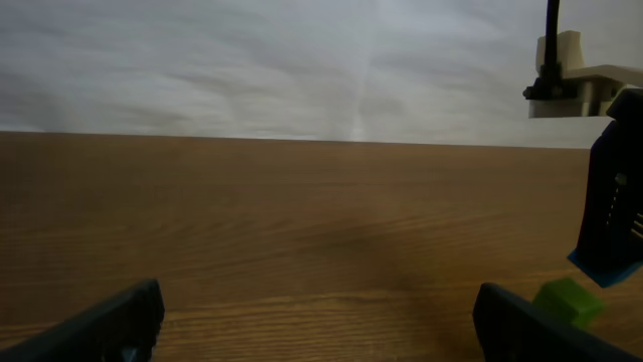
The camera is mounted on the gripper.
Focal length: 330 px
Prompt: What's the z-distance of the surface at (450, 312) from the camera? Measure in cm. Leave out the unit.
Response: 32.6

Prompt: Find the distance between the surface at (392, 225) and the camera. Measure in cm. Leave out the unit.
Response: 44.3

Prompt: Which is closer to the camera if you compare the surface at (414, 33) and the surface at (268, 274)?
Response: surface at (268, 274)

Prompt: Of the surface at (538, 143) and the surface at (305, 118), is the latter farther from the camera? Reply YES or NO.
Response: NO

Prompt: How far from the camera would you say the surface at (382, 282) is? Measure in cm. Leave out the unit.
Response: 35.0

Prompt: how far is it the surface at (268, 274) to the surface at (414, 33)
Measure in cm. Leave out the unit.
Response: 50.6

